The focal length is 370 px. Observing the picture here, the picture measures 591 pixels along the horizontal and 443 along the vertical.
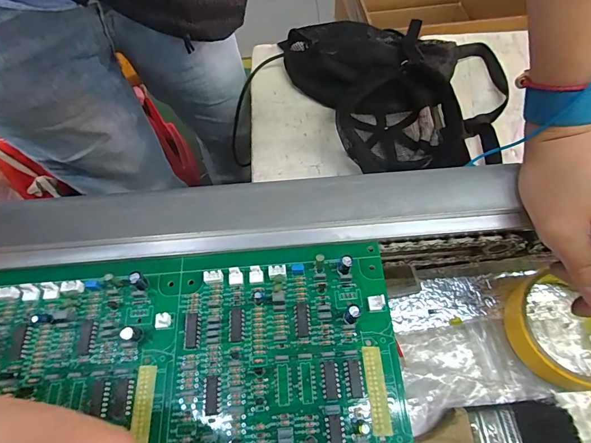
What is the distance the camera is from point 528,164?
0.23m

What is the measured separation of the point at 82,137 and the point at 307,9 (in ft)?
5.73

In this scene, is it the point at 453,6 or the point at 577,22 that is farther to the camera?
the point at 453,6

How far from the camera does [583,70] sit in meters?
0.19

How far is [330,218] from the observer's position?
0.773ft

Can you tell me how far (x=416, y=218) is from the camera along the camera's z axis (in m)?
0.23

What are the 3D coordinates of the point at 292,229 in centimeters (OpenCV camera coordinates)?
(-0.2, 0.5, 23.5)

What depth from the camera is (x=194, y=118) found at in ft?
2.25

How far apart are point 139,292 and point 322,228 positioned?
11.7cm

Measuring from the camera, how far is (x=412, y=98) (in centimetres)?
56.9

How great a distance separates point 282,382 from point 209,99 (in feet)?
1.71

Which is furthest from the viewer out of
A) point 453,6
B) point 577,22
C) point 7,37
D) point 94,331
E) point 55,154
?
point 453,6

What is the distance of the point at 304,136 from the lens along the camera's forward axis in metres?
0.57

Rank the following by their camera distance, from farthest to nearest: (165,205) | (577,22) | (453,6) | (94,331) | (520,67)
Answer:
1. (453,6)
2. (520,67)
3. (165,205)
4. (94,331)
5. (577,22)

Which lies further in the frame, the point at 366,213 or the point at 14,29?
the point at 14,29

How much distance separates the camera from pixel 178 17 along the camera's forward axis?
1.303 ft

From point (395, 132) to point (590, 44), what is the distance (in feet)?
1.27

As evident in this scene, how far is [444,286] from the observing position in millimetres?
308

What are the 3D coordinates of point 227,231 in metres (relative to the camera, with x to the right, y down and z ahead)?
(-0.043, 0.007, 0.237)

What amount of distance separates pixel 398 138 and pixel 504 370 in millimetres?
371

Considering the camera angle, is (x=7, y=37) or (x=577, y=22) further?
(x=7, y=37)

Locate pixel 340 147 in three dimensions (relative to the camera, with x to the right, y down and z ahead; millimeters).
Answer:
(69, -111, 562)

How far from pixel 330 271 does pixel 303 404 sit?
0.07m
